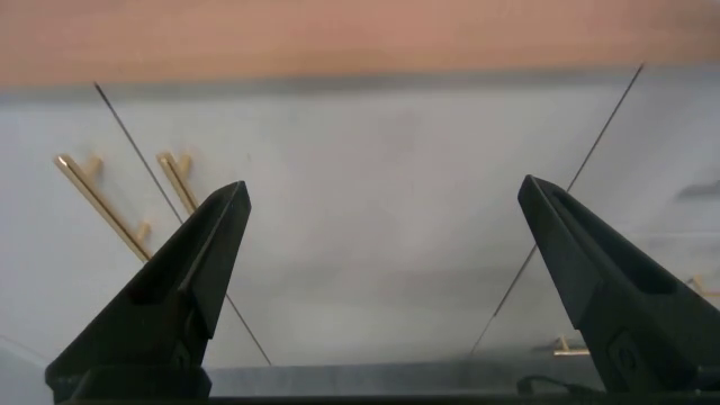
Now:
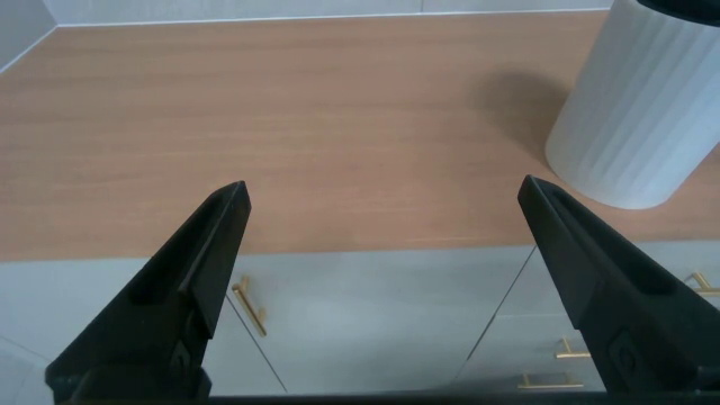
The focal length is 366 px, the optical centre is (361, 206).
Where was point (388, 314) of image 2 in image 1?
[399, 236]
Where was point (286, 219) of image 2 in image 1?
[238, 21]
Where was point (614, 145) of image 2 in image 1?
out of view
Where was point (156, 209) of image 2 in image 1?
[32, 15]
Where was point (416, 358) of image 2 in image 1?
[431, 324]
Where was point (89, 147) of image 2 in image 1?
out of view
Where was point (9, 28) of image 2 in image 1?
out of view
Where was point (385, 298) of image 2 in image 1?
[395, 199]
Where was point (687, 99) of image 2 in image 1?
out of view
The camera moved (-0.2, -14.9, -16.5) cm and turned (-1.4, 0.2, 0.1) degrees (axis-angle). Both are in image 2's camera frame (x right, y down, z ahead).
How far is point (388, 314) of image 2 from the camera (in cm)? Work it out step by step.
Same point in image 1: (399, 236)
Lens distortion: small
Without the rotation = (399, 236) rotated by (1.4, -0.2, -0.1) degrees = (398, 227)
Parallax in y = 227 − 314 = -87 px
Pixels from centre = 227 − 206 = 21 px
Depth = (focal length × move down − pixels from centre × move ahead) / parallax = (366 × (-14.9) − 21 × (-16.5)) / (-87) = (-5453.4 − (-346.5)) / (-87) = -5106.9 / (-87) = 58.7 cm
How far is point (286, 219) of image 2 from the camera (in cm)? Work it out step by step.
Same point in image 1: (238, 21)
Lens distortion: small
Without the rotation = (238, 21) rotated by (1.4, -0.2, -0.1) degrees = (235, 10)
Parallax in y = 10 − 219 = -209 px
Pixels from centre = 10 − 206 = -196 px
Depth = (focal length × move down − pixels from centre × move ahead) / parallax = (366 × (-14.9) − (-196) × (-16.5)) / (-209) = (-5453.4 − 3234) / (-209) = -8687.4 / (-209) = 41.6 cm
